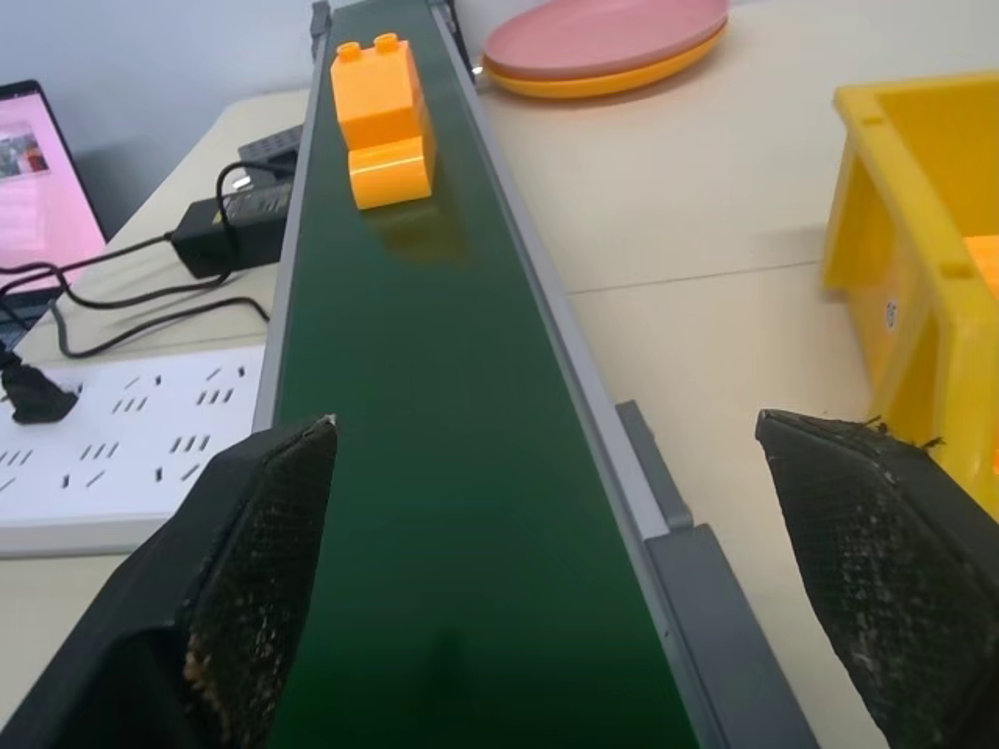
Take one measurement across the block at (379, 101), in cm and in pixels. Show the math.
Real size ≈ 7.0 cm
Edge pixels: (368, 46), (400, 202)
Apparent size = sqrt((400 - 368)^2 + (202 - 46)^2) = 159 px
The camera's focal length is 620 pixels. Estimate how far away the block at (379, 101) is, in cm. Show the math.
Depth = focal length * real size / apparent size = 620 * 7.0 / 159 = 27.3 cm
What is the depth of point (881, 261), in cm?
20.9
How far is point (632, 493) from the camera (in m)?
0.136
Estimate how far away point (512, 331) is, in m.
0.186
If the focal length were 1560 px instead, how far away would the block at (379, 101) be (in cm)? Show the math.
Depth = focal length * real size / apparent size = 1560 * 7.0 / 159 = 68.7 cm
